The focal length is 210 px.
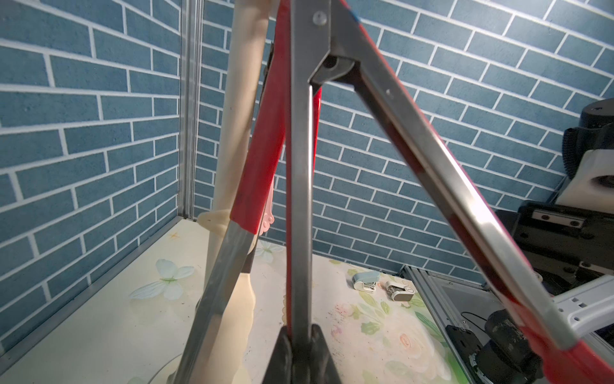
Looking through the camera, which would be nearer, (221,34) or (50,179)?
(50,179)

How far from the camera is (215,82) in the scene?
1.761ft

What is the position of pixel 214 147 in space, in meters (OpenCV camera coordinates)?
(-0.241, -0.151, 0.599)

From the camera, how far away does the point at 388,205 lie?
0.653 metres

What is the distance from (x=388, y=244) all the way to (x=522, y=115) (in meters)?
0.458

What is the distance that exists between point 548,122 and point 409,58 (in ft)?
1.299

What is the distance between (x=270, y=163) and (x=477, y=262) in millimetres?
101

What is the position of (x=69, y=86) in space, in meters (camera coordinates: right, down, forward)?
(-0.304, -0.148, 0.283)

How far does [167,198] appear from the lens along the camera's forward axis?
583 millimetres

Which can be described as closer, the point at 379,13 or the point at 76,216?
the point at 76,216

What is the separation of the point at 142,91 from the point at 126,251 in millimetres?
315

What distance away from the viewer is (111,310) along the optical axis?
35.4cm

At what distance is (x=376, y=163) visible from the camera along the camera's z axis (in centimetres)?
60.4

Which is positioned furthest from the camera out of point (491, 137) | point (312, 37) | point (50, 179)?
point (491, 137)

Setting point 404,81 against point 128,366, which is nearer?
point 128,366

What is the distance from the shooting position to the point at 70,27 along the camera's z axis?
268 millimetres

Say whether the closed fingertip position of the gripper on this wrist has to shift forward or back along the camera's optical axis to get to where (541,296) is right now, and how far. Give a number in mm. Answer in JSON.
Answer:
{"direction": "back", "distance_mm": 21}

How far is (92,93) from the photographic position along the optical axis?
314 mm

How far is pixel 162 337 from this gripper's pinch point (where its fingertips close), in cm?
35.6

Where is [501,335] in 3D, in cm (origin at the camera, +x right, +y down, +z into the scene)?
(36.9, 22.2, 39.2)

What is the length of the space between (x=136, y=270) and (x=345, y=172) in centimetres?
53.8

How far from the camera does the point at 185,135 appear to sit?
57.4 centimetres

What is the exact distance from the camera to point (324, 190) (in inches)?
25.32

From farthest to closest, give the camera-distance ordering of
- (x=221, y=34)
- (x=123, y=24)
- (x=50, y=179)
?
(x=221, y=34)
(x=123, y=24)
(x=50, y=179)

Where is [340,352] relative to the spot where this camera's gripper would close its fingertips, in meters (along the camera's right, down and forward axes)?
(0.073, 0.202, 0.300)

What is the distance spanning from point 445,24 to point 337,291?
2.040 feet

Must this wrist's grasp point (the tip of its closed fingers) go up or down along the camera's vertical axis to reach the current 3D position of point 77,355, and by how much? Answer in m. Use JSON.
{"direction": "down", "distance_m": 0.140}
